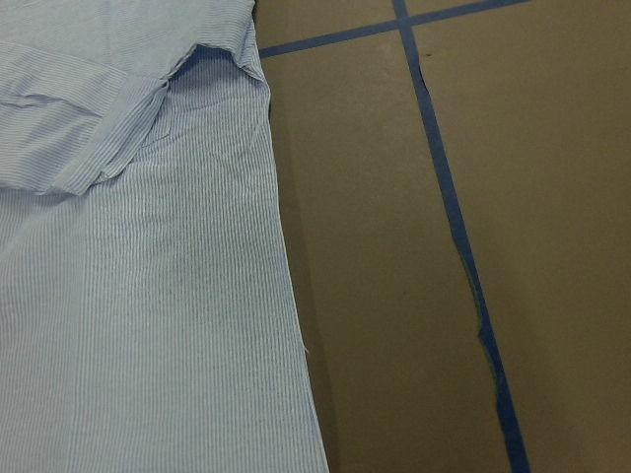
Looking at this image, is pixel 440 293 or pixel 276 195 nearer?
pixel 440 293

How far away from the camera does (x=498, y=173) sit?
0.315 meters

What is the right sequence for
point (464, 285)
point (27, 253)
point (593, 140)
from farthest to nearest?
point (27, 253), point (593, 140), point (464, 285)

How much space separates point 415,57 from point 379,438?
0.278 m

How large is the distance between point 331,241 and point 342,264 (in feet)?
0.060

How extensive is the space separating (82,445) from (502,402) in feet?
0.851

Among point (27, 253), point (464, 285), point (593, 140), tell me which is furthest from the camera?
point (27, 253)

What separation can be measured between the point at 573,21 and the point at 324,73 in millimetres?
195

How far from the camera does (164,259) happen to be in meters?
0.327

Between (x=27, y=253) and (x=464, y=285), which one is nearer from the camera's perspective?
(x=464, y=285)

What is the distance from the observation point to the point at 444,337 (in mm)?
283

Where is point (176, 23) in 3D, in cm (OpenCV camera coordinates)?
(-12.5, -18.9, 40.6)

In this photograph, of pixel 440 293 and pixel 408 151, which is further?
pixel 408 151

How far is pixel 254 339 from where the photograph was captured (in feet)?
0.979

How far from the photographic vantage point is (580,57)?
1.108 ft

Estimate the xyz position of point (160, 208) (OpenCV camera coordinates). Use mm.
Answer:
(-118, -20, 343)

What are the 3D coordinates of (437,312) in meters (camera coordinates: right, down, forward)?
(0.076, 0.049, 0.288)

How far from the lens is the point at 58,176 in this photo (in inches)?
13.87

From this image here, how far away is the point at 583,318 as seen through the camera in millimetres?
274

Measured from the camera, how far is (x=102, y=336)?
31.3 centimetres

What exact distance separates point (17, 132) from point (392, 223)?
0.316 meters

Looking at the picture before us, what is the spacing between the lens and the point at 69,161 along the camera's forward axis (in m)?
0.363

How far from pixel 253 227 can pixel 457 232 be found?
0.141 metres
